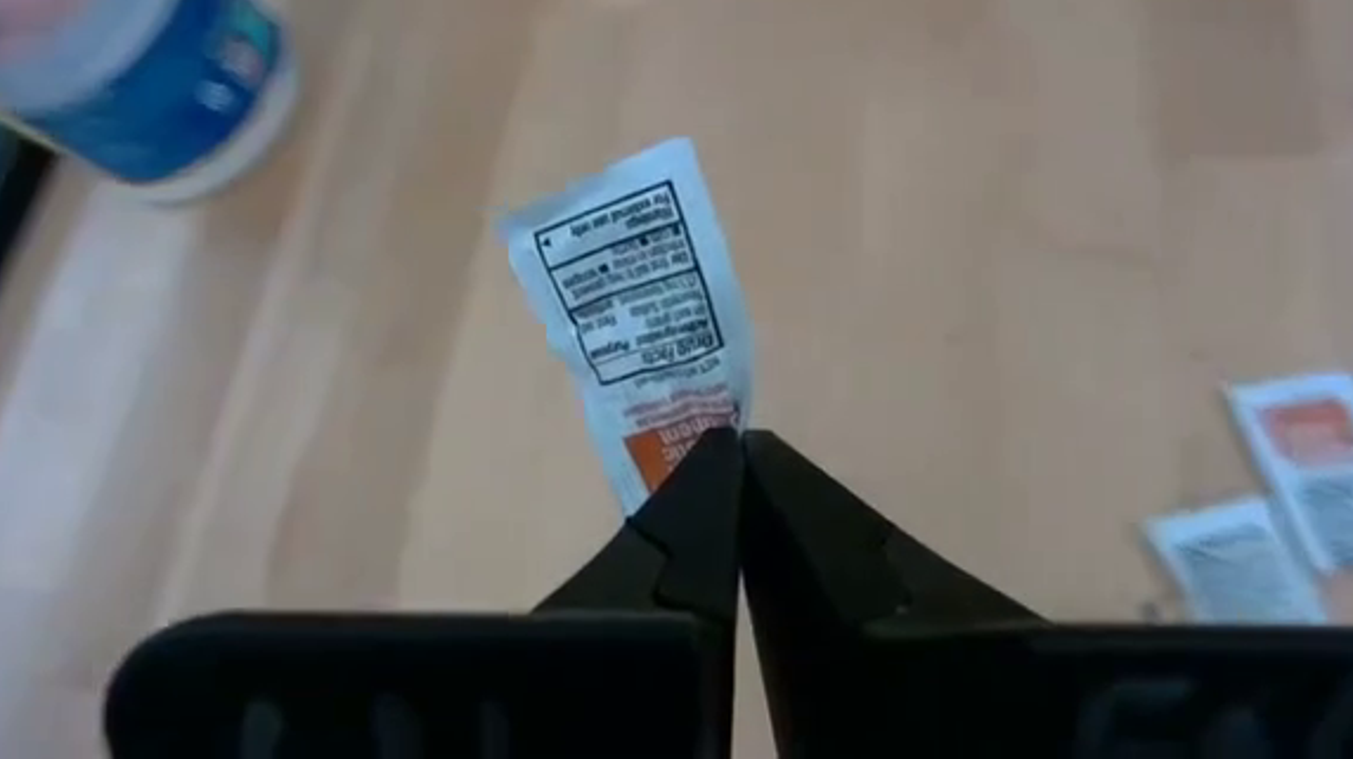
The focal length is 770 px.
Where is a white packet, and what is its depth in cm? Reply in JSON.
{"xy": [616, 242], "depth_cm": 11.0}
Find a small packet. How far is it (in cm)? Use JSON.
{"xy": [1240, 573], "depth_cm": 20.4}
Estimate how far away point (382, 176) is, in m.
0.32
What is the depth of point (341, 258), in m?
0.31
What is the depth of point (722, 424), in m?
0.12
